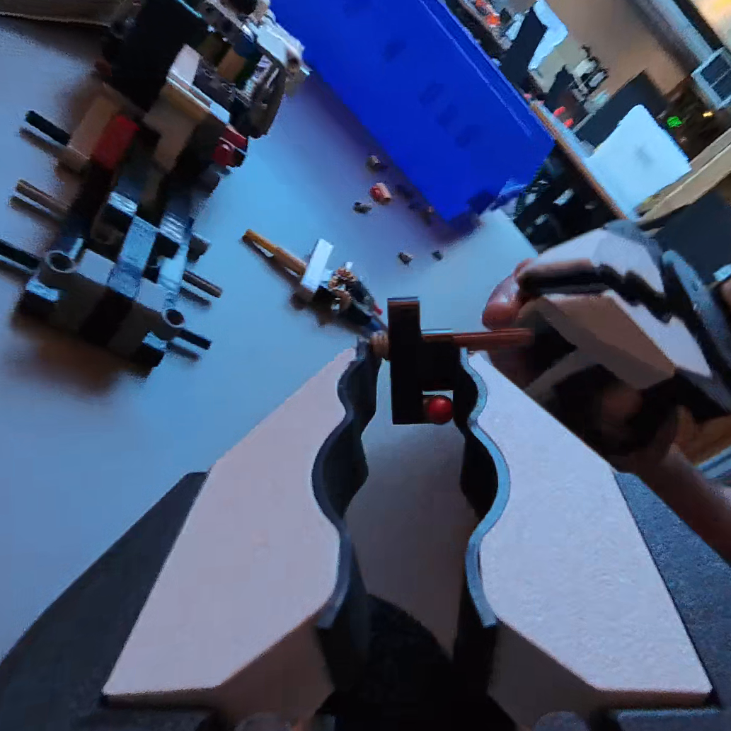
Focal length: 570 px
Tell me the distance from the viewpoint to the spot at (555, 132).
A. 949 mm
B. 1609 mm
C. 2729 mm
C
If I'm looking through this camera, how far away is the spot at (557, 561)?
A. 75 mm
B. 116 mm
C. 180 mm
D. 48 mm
A
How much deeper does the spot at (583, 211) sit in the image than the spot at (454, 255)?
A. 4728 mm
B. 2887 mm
B
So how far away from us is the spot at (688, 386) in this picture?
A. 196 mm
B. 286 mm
A
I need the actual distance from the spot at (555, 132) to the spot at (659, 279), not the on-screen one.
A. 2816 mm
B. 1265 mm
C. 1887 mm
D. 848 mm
A
